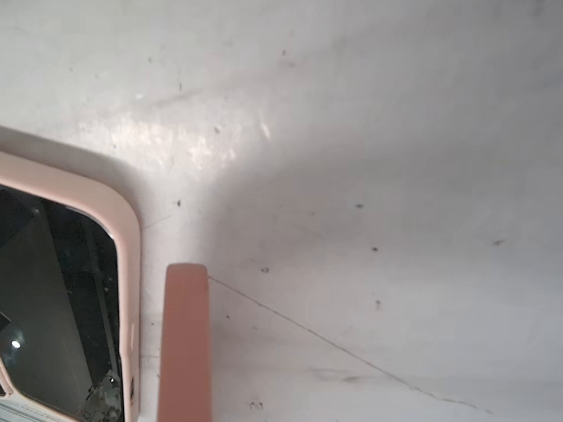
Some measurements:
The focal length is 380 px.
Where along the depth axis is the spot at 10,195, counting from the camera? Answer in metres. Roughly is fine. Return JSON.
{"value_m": 0.10}
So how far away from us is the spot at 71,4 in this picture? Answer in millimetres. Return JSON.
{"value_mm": 77}
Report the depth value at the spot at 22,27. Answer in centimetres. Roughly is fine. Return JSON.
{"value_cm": 8}
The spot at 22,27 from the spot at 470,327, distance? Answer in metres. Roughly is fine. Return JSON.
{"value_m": 0.13}
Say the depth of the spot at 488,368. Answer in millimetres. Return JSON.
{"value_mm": 120}
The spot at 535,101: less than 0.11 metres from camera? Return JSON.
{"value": true}
